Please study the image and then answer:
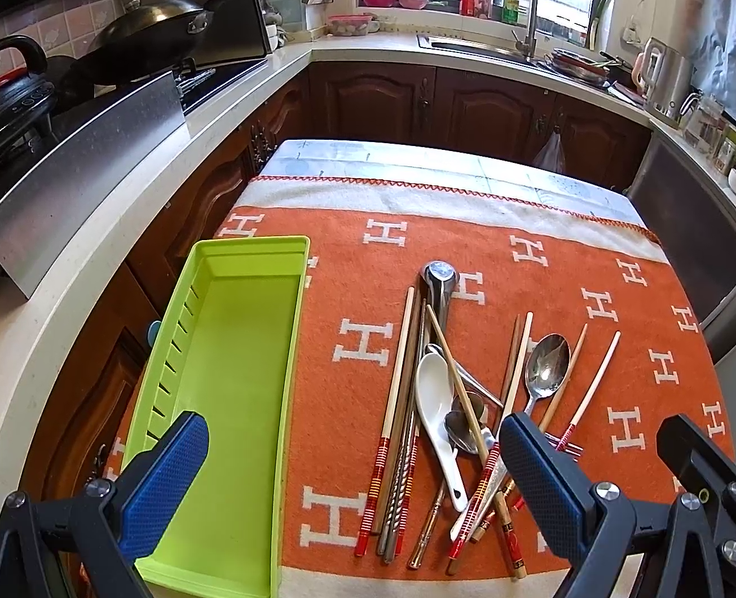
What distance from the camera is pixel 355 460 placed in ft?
0.768

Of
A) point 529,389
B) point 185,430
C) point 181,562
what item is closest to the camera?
point 185,430

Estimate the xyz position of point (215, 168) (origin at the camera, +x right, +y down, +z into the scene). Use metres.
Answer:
(-0.233, -0.207, 0.475)

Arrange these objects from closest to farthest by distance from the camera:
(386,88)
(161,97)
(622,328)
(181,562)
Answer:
(181,562)
(622,328)
(161,97)
(386,88)

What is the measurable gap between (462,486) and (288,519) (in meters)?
0.125

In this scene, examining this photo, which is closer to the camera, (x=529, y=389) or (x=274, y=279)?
(x=529, y=389)

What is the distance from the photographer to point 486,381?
27.8cm

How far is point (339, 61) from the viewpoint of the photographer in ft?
2.650

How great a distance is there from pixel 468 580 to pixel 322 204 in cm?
42.2

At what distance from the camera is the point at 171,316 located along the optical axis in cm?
25.9

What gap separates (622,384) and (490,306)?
0.546ft

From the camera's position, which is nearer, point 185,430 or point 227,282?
point 185,430

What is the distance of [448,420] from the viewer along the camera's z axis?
0.792 ft

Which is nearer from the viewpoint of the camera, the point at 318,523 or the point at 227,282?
the point at 318,523

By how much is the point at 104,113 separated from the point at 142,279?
205mm

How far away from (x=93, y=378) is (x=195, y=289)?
148 millimetres

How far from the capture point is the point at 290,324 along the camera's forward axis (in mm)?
306

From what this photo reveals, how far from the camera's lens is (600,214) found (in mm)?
467

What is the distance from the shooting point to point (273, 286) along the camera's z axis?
335 mm

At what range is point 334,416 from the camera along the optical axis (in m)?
0.256

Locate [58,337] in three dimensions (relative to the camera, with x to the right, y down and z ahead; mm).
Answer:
(-252, 28, 198)

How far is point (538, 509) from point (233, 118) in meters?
0.573

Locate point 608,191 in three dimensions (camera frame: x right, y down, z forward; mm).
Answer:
(465, -213, 530)
